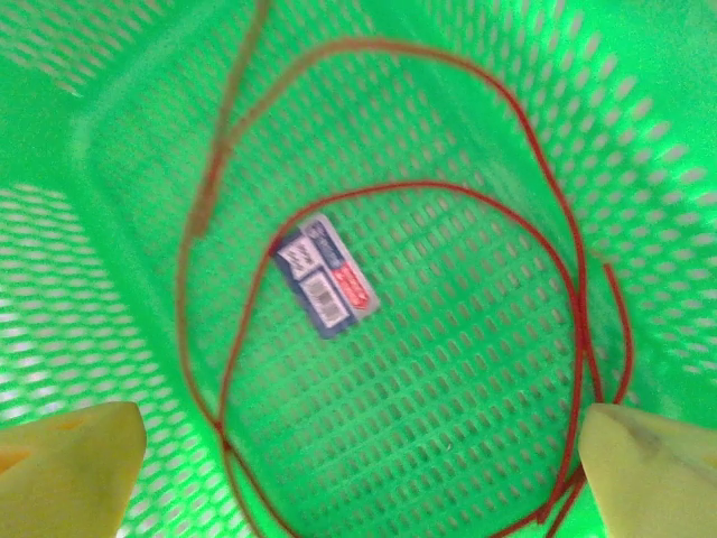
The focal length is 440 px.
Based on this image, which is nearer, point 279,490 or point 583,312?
point 583,312

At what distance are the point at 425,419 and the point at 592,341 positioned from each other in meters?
0.08

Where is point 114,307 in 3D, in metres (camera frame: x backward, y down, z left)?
(-0.226, 0.020, 0.125)

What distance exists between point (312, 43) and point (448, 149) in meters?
0.09

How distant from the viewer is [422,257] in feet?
0.67

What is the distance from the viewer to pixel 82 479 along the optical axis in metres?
0.08

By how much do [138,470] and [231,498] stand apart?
0.14 meters

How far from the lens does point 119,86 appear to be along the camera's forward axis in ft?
0.78

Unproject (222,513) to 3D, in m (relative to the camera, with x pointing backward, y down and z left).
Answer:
(-0.209, 0.117, 0.064)

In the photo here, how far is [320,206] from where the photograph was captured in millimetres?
215

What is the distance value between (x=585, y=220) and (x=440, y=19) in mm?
102

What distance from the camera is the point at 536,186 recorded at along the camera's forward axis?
0.604 feet

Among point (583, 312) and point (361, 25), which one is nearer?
point (583, 312)

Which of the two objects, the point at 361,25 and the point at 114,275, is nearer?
the point at 361,25

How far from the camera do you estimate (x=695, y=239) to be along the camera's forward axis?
12.6cm

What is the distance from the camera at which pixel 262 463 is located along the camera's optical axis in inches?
8.91

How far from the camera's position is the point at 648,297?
16.6 cm
